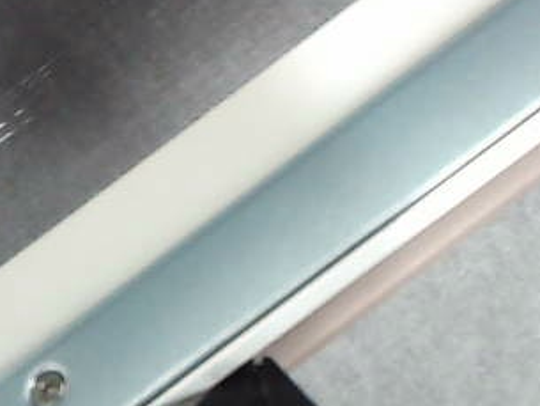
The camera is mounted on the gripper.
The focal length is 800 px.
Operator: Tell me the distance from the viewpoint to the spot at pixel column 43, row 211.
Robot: Approx. 250 millimeters
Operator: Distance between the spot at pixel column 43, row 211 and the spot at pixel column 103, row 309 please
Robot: Approx. 135 millimeters
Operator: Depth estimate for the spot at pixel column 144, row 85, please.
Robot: Approx. 251 millimeters
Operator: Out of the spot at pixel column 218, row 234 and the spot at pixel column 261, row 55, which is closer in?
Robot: The spot at pixel column 218, row 234
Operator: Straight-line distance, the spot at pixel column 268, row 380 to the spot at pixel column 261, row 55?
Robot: Approx. 151 millimeters
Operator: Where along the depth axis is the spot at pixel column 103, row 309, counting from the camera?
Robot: Approx. 123 millimeters
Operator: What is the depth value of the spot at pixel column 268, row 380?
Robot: Approx. 119 millimeters
